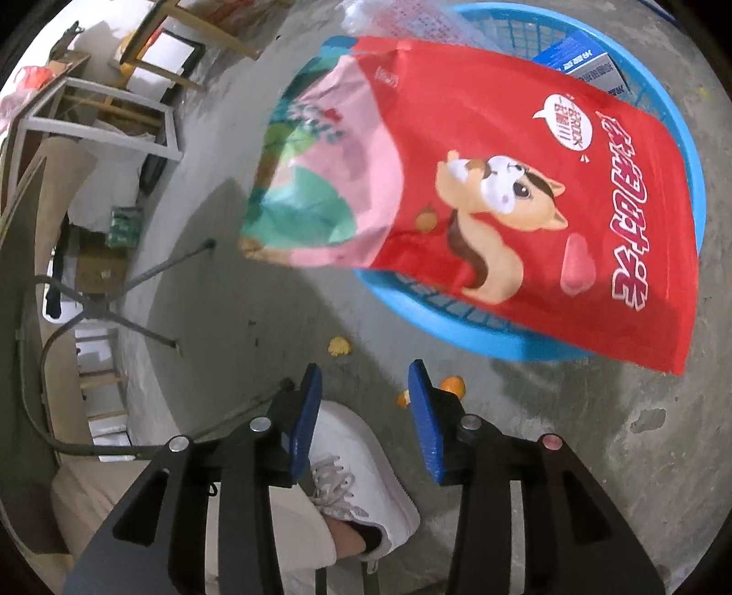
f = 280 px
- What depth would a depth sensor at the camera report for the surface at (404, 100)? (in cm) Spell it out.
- nine centimetres
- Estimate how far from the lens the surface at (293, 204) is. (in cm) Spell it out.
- nine centimetres
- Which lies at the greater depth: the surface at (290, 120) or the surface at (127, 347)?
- the surface at (127, 347)
